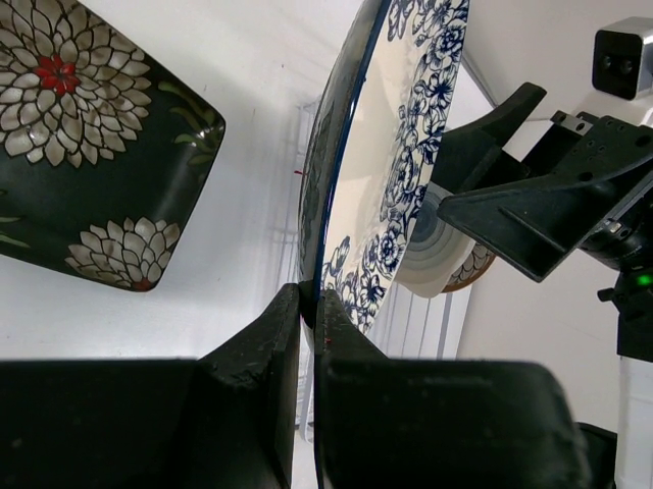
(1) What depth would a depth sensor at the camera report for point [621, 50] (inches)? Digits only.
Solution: 10.1
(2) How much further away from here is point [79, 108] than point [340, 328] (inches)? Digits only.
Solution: 8.7
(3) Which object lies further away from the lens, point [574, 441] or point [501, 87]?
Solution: point [501, 87]
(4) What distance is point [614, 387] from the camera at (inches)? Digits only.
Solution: 30.2
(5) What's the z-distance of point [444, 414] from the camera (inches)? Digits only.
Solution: 1.2
